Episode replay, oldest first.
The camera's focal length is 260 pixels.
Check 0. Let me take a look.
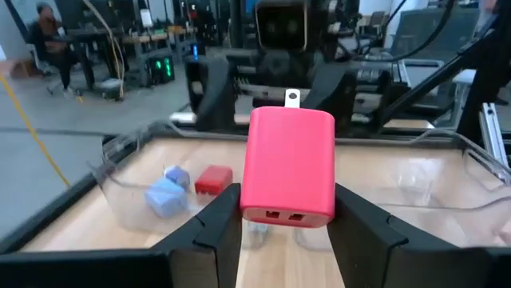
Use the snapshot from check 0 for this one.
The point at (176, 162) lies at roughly 0.54 m from the camera.
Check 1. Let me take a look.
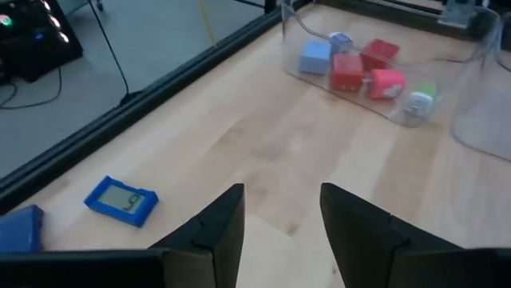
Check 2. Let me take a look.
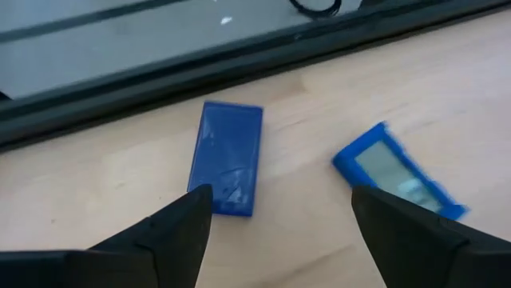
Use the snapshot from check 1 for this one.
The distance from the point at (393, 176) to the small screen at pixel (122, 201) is 0.30 m.
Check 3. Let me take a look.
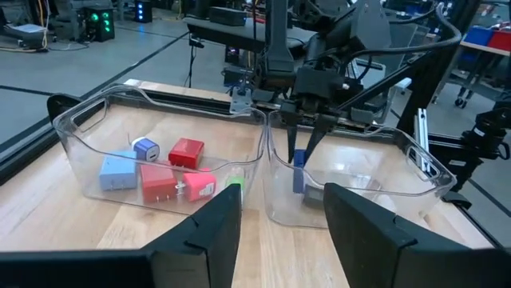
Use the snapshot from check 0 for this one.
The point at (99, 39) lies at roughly 4.04 m from the camera.
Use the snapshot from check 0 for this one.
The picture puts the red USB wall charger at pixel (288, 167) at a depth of 0.09 m.
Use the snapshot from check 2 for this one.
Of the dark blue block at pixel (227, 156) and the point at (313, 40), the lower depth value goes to the dark blue block at pixel (227, 156).
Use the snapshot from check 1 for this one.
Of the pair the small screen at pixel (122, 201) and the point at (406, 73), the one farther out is the point at (406, 73).
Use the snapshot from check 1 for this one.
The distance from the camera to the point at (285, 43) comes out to 0.39 m.
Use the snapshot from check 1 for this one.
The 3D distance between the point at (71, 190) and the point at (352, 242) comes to 0.32 m.
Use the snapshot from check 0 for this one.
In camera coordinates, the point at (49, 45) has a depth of 3.89 m.
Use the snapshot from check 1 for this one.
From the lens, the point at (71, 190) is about 0.29 m away.
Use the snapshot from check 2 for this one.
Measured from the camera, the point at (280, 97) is 0.18 m away.
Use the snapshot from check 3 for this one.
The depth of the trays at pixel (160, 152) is 0.46 m.
